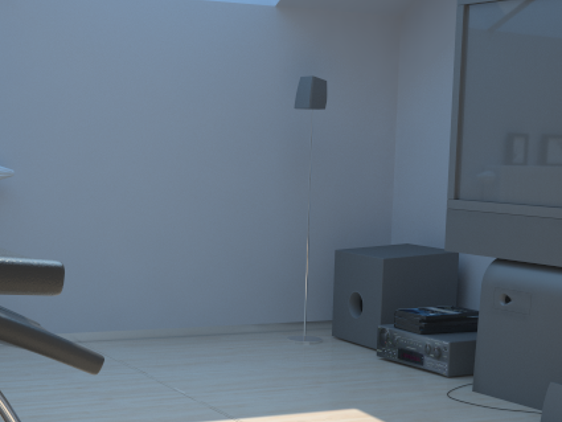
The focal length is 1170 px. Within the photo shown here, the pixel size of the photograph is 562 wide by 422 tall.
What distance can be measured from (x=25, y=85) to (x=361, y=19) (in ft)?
5.49

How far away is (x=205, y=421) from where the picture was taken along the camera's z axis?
3690 mm

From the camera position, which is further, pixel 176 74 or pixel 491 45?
pixel 176 74

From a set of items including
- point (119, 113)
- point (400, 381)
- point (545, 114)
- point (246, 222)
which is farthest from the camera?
point (246, 222)

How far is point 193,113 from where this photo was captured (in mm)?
5269

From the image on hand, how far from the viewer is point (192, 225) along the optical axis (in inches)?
209

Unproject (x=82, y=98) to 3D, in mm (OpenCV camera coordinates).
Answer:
(-847, -478, 5016)

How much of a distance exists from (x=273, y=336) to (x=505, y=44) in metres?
1.82

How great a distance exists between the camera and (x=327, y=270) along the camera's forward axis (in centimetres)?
565

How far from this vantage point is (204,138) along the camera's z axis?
5299mm

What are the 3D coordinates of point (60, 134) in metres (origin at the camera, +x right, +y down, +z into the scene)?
(-0.94, -0.32, 4.98)

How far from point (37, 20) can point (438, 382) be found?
2.21 meters

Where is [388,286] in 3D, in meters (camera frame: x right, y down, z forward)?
(0.46, 0.33, 5.05)

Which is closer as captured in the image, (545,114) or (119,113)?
(545,114)

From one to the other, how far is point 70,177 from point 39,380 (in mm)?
1090

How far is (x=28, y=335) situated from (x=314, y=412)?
1.38m

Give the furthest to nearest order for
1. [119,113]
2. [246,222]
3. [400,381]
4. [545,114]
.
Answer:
[246,222] → [119,113] → [400,381] → [545,114]

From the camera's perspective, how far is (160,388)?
4.17 m

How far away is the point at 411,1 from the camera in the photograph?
18.5 ft

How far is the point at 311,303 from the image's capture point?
5.62m

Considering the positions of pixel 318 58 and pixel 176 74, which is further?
pixel 318 58

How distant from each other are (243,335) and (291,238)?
0.52 meters

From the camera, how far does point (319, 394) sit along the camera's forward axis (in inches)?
163
